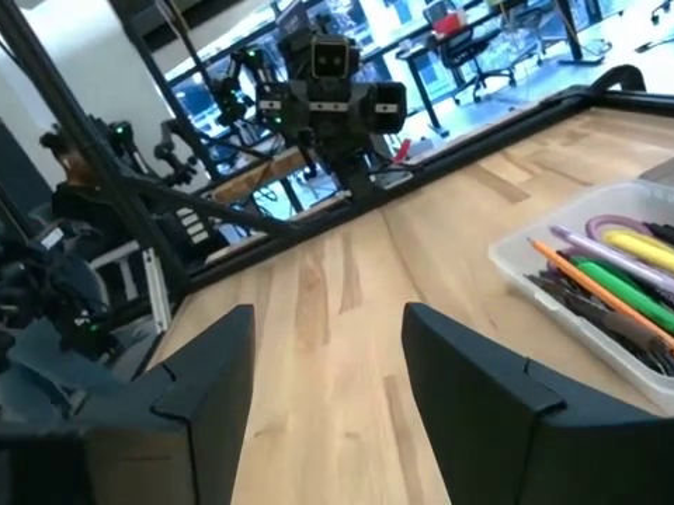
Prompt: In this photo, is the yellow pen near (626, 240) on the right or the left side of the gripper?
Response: right

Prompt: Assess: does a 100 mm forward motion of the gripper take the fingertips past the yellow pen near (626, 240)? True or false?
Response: false

